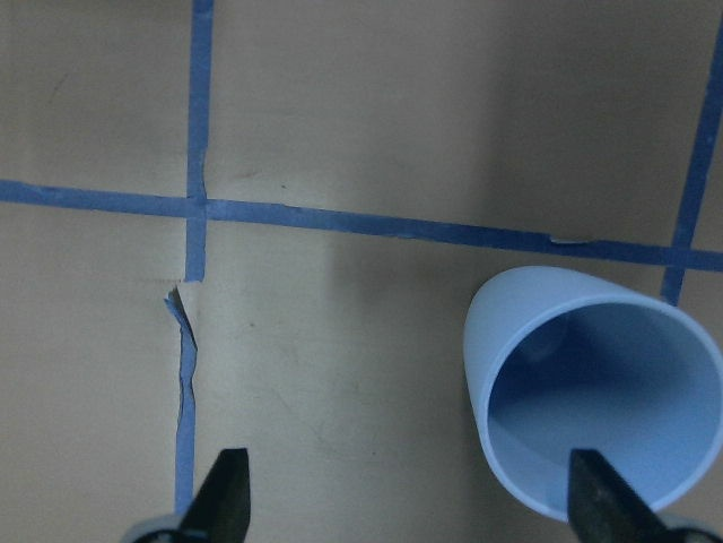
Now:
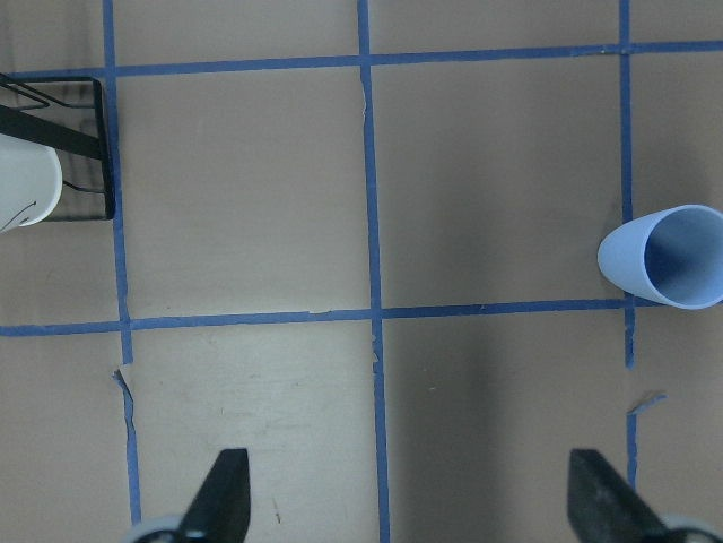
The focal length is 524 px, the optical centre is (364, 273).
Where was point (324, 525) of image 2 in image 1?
out of view
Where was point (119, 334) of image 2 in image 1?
[183, 223]
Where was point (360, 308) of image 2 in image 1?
[650, 242]
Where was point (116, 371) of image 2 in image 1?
[173, 292]
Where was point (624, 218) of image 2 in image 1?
out of view
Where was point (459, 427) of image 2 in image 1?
out of view
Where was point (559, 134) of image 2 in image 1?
out of view
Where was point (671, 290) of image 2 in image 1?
out of view
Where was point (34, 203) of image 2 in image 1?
out of view
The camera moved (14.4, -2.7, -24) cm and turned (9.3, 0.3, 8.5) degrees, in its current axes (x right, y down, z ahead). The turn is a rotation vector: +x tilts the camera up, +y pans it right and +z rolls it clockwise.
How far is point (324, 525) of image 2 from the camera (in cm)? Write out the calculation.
Match in image 1: out of view, so can't triangulate
Depth by eye ≈ 51.0 cm
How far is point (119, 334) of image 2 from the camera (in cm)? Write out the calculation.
Match in image 1: (183, 223)
Lens distortion: small
Corrected for the turn = (183, 223) rotated by (-9.3, -0.3, -8.5) degrees = (180, 336)
Disparity in x = 180 - 119 = 61 px
Pixels from centre = 180 - 364 = -184 px
Depth = (focal length * move right - pixels from centre * move ahead) / disparity = (524 * 14.4 - (-184) * (-24)) / 61 = (7545.6 - 4416) / 61 = 3129.6 / 61 = 51.3 cm
